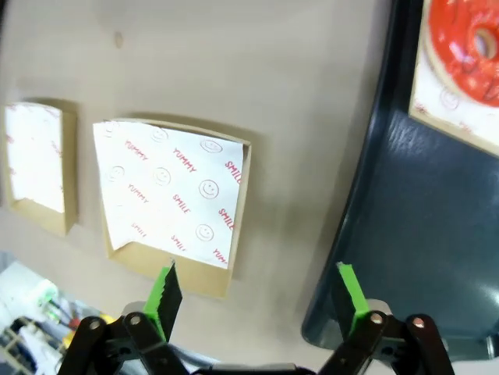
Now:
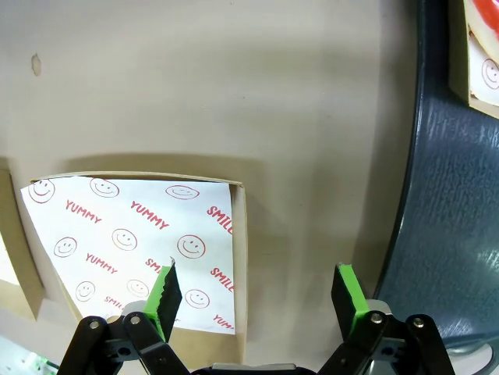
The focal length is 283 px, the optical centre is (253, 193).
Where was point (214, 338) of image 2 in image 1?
[211, 270]
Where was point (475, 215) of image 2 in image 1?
[428, 208]
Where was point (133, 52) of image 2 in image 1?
[194, 47]
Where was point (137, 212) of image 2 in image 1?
[176, 157]
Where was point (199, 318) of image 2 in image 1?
[202, 250]
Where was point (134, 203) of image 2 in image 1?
[176, 149]
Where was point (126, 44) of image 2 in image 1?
[190, 41]
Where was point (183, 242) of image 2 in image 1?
[204, 185]
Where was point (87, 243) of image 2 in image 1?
[132, 174]
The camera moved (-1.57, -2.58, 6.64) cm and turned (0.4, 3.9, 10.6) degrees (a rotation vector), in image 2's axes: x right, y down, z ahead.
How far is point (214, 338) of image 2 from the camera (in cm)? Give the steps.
Same point in image 1: (211, 270)
Lens distortion: too large to triangulate
Estimated depth ≈ 19.4 cm
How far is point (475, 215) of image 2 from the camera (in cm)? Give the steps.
Same point in image 1: (428, 208)
Lens distortion: too large to triangulate
Estimated depth ≈ 14.2 cm
